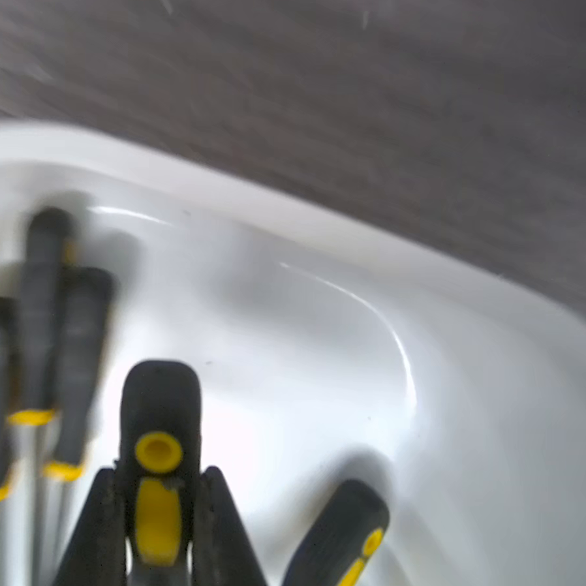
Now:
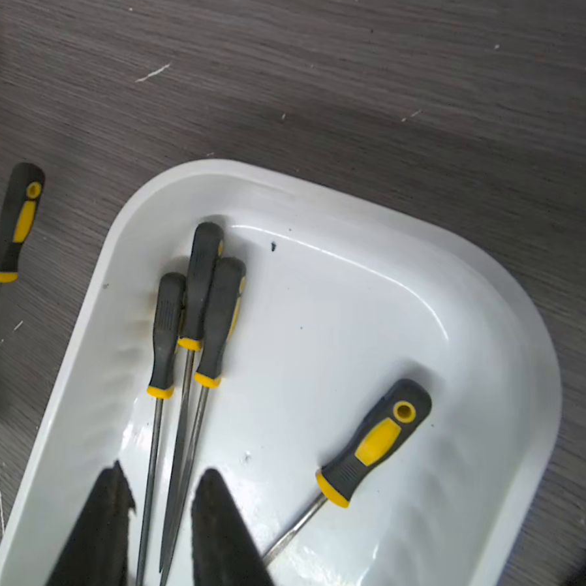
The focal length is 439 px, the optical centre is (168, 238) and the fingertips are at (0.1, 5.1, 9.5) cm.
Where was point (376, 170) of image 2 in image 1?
[322, 108]
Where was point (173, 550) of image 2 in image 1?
out of view
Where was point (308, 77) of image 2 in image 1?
out of view
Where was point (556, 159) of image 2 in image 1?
[575, 93]
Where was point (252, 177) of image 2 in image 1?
[109, 167]
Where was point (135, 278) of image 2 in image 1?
out of view
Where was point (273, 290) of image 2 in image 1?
[165, 309]
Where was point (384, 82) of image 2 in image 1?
out of view
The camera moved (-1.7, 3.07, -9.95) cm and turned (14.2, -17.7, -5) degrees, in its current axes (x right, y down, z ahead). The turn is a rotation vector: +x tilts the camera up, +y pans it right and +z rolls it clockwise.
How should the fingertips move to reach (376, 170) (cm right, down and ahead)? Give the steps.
Same point in image 1: (322, 108)
Lens distortion: small
Corrected for the turn = (322, 108) rotated by (-14.2, 17.7, 5) degrees = (496, 230)
Disparity in x = 496 - 376 = 120 px
Pixels from centre = 496 - 168 = 328 px
Depth = (focal length * move right - pixels from centre * move ahead) / disparity = (439 * (-1.7) - 328 * (-9.95)) / 120 = (-746.3 - (-3263.6)) / 120 = 2517.3 / 120 = 21.0 cm
Right of the camera ~ 10.0 cm
Down from the camera ~ -3.0 cm
Offset = (right, down, depth) - fingertips = (10.0, -3.0, 21.0) - (0.1, 5.1, 9.5) = (9.9, -8.1, 11.5) cm
Between the fingers? no
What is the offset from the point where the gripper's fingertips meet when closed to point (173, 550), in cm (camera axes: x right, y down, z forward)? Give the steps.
Same point in image 1: out of view, so can't triangulate
Depth ~ 23.6 cm
Right of the camera ~ 0.3 cm
Down from the camera ~ 15.7 cm
Offset = (right, down, depth) - fingertips = (0.3, 15.7, 23.6) - (0.1, 5.1, 9.5) = (0.2, 10.6, 14.1) cm
Between the fingers? no
